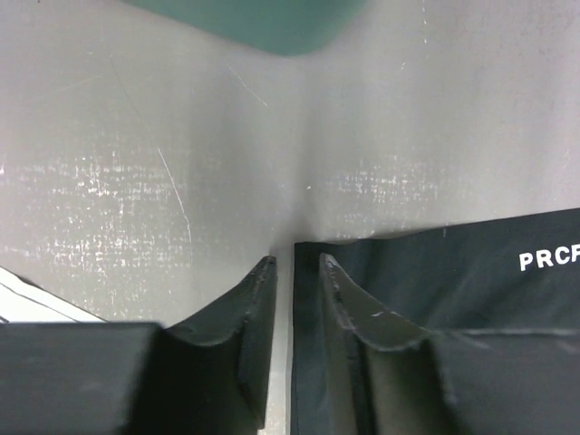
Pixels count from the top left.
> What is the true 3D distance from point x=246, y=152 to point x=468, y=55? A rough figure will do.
~0.10 m
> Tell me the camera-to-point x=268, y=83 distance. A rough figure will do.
~0.14 m
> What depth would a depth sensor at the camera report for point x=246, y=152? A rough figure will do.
~0.14 m
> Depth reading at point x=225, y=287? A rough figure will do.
~0.15 m
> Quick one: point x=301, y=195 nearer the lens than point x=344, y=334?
no
